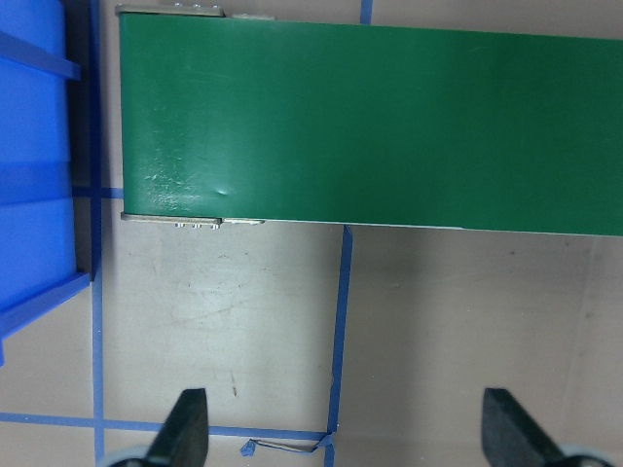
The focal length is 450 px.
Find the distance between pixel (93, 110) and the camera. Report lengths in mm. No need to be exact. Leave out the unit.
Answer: 411
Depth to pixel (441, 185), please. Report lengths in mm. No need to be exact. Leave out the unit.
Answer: 358
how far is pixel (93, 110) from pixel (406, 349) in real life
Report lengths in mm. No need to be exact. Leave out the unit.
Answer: 375
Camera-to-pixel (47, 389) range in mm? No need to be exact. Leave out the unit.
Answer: 457
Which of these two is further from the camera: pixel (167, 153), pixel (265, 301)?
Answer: pixel (265, 301)
